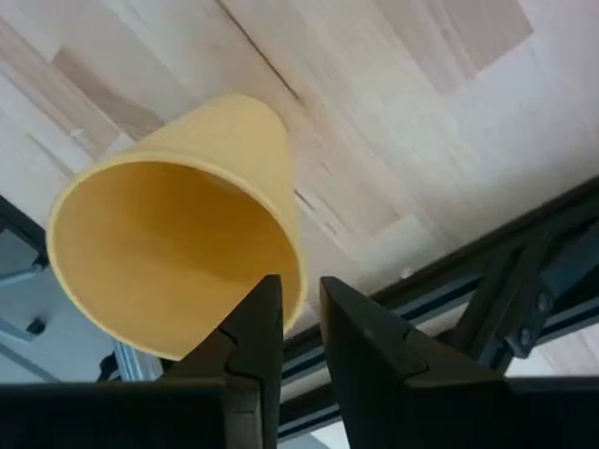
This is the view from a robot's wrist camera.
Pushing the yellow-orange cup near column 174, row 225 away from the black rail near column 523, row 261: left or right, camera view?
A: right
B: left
B
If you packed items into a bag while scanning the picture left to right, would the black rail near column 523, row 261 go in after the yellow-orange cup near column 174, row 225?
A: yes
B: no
A
